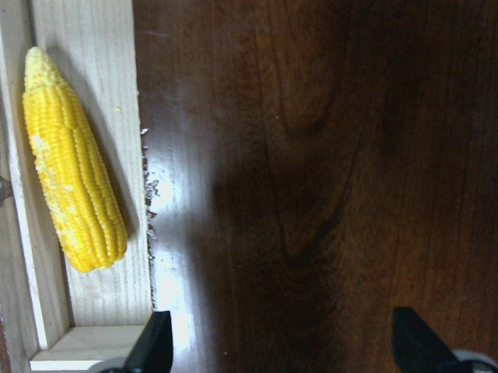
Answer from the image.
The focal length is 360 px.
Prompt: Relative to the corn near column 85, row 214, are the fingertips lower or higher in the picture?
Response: lower

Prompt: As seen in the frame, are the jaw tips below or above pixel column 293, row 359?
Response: above

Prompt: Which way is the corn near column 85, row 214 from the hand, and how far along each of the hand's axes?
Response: left by 4.9 in; up by 1.2 in; forward by 3.3 in

